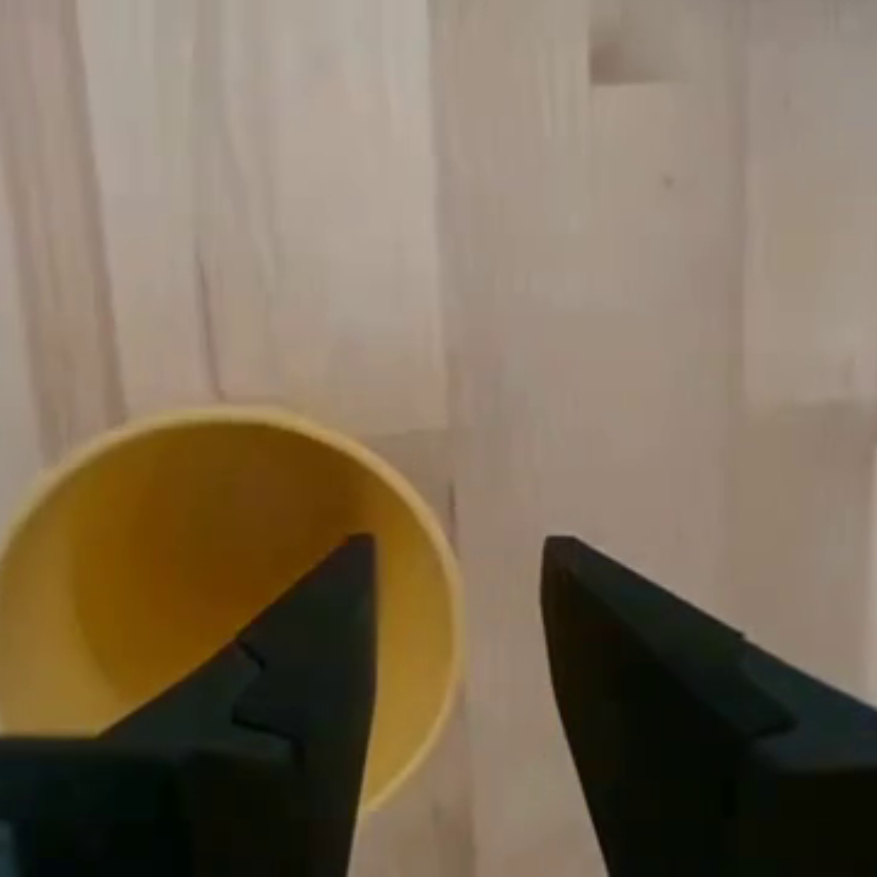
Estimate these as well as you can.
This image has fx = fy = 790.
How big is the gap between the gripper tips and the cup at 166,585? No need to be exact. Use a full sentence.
Right now, the cup at 166,585 is 4 inches from the gripper tips.
